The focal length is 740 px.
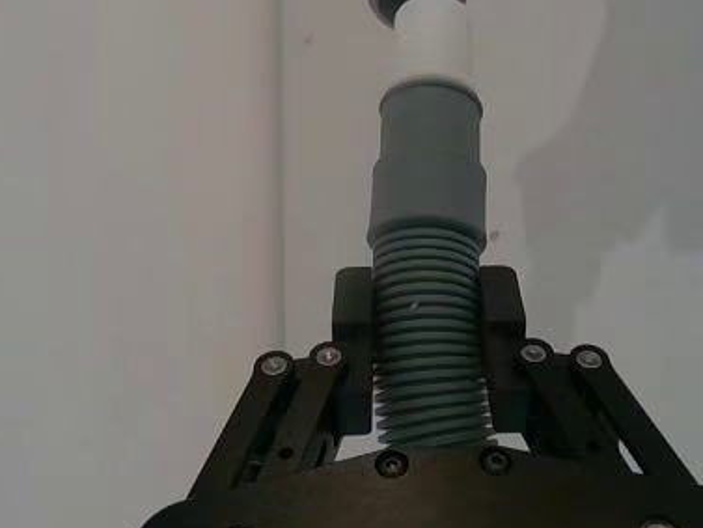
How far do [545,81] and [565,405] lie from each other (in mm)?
262

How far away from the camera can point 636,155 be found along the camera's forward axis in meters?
0.316

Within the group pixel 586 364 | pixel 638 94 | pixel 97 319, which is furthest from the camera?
pixel 97 319

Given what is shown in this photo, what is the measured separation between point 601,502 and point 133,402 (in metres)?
0.378

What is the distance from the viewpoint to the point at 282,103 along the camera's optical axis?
57.1 centimetres

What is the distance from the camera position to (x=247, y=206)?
1.770 ft

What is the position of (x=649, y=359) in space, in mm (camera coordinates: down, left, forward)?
(38, -119, 287)

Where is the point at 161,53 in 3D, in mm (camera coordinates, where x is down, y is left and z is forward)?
(-150, 135, 522)

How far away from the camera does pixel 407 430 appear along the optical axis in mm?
146

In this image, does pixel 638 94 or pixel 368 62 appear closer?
pixel 638 94

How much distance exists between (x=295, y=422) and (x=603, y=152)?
248mm

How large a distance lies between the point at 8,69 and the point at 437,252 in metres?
0.396

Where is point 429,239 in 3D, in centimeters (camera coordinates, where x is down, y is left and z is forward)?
(-0.5, -1.7, 15.6)

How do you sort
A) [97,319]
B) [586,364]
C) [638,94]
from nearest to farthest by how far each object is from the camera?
[586,364]
[638,94]
[97,319]

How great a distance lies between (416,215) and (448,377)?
3.5 centimetres

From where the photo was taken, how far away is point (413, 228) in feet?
0.517

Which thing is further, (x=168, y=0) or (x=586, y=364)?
(x=168, y=0)

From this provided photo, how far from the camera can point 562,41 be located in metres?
0.353

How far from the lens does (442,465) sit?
0.365ft

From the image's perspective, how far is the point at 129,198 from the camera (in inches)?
19.19

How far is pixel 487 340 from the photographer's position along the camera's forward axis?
147 millimetres

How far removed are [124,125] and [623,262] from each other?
338 mm

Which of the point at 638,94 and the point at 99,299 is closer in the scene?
the point at 638,94
